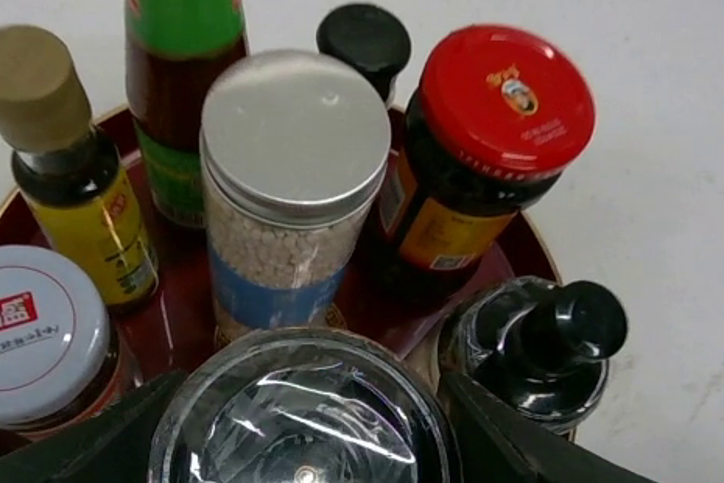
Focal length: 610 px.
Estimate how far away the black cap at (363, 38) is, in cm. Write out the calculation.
Actual size ≈ 4.0 cm
Edges: (330, 12), (402, 68)
Size in the image = sqrt((402 - 330)^2 + (68 - 12)^2) = 91 px
Distance = focal length * actual size / size in the image = 610 * 4.0 / 91 = 26.8 cm
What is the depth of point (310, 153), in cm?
17.9
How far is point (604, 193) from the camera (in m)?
0.385
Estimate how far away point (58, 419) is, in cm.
20.9
